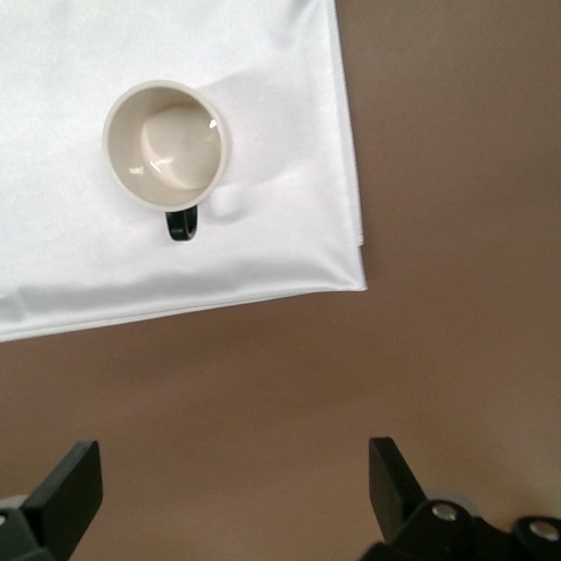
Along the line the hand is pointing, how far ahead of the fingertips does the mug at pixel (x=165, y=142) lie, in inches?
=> Approximately 11.0in.
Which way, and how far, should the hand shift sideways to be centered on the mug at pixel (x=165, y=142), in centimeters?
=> Left 8.0cm.
